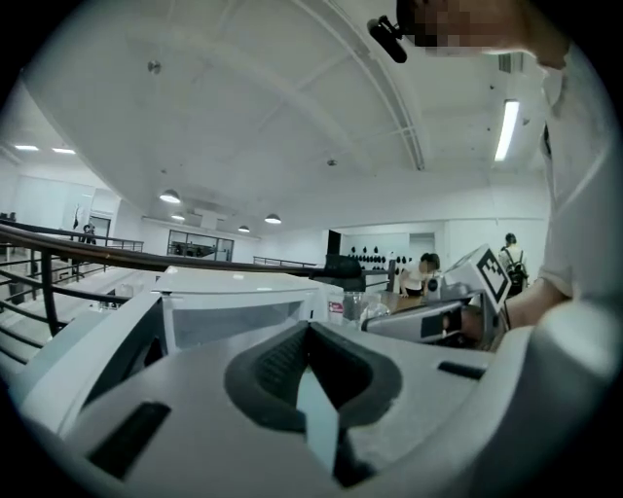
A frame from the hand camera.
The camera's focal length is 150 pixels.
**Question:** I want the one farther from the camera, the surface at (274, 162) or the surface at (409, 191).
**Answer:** The surface at (274, 162).

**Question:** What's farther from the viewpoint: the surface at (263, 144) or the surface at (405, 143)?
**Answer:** The surface at (263, 144).

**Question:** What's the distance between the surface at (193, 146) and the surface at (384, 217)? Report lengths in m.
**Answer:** Roughly 4.89 m.

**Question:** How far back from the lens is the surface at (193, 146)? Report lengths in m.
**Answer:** Roughly 2.44 m.

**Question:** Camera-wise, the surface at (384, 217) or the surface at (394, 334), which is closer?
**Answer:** The surface at (394, 334).

